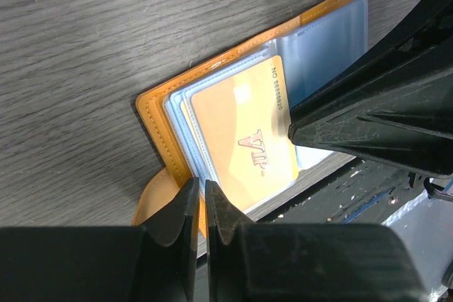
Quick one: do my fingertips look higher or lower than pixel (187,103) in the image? Lower
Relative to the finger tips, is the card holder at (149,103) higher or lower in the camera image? Higher
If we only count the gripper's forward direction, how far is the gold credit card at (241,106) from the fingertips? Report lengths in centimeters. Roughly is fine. About 3 centimeters
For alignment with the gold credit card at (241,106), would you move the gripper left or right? Right
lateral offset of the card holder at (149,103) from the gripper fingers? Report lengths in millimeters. 23 millimeters left
